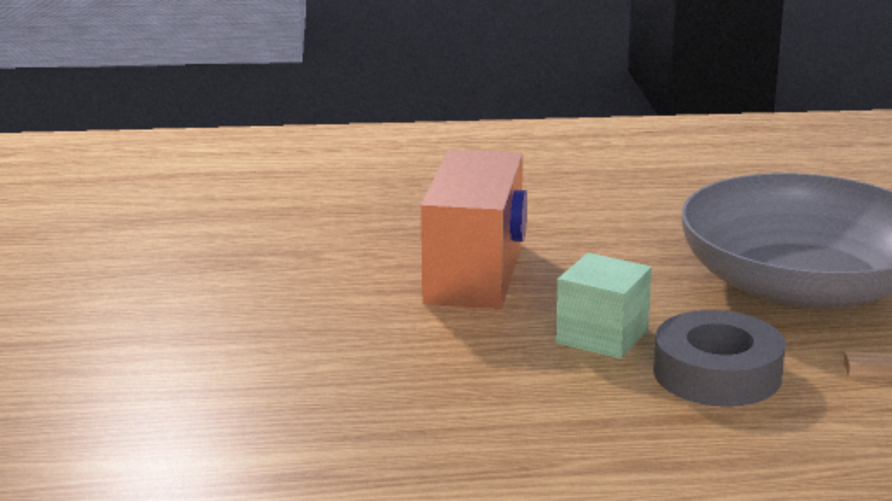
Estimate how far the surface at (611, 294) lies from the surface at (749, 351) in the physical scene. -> roughly 7.2 centimeters
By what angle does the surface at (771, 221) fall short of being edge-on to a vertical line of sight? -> roughly 52 degrees
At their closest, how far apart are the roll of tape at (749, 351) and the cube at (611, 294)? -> roughly 1.6 centimeters
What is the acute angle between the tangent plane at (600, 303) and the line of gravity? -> roughly 0 degrees
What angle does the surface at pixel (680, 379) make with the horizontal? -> roughly 90 degrees
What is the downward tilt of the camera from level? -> roughly 24 degrees
